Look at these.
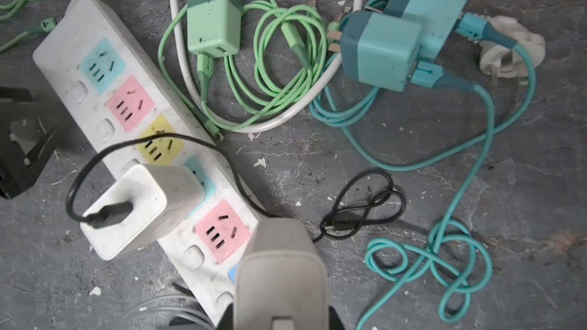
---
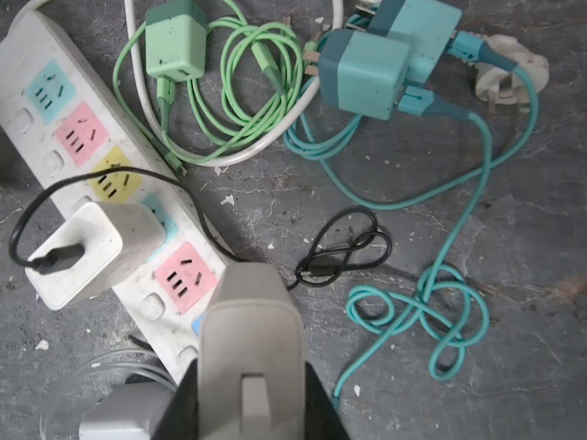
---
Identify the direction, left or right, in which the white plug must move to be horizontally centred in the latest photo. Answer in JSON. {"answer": "right"}
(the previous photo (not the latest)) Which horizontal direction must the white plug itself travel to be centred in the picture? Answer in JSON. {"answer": "right"}
